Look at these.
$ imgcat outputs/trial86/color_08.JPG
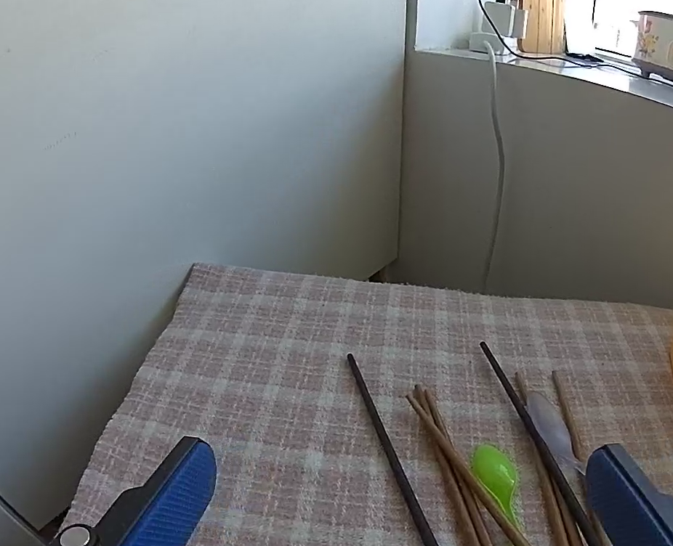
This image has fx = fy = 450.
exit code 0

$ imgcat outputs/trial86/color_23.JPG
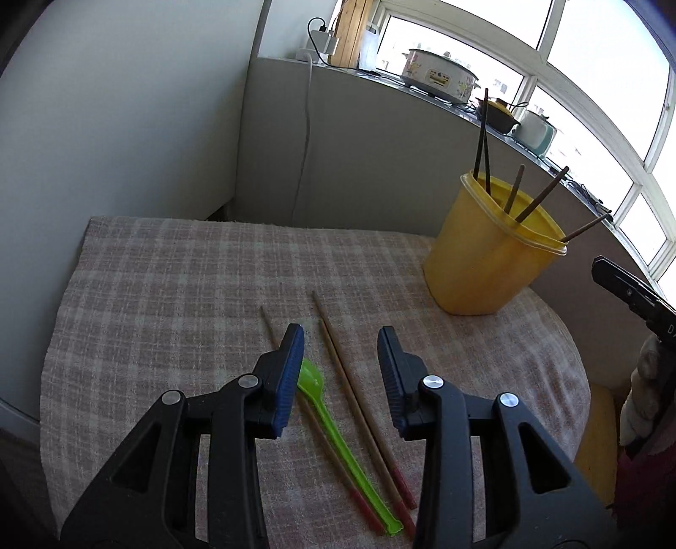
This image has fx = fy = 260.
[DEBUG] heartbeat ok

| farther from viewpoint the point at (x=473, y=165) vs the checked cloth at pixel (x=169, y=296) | the point at (x=473, y=165) |
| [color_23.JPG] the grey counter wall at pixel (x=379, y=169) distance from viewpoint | 42.5 centimeters |
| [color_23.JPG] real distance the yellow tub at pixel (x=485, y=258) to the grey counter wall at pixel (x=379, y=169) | 26.6 centimeters |
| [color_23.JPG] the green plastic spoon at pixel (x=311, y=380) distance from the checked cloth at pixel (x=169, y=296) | 14.5 centimeters |
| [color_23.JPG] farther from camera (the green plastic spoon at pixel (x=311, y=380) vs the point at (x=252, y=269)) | the point at (x=252, y=269) |
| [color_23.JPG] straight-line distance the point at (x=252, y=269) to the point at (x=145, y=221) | 15.4 centimeters |
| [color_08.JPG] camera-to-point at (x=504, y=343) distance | 31.8 centimeters |
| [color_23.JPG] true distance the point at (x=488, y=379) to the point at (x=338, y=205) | 39.4 centimeters |
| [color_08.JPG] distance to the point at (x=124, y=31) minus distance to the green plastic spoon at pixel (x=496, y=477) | 5.0 centimeters |
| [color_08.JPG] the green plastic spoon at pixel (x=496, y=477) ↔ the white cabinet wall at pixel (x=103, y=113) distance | 35.5 centimeters |
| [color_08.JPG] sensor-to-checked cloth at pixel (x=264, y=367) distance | 30.9 centimeters |
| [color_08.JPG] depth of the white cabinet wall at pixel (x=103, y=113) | 28.5 centimeters |
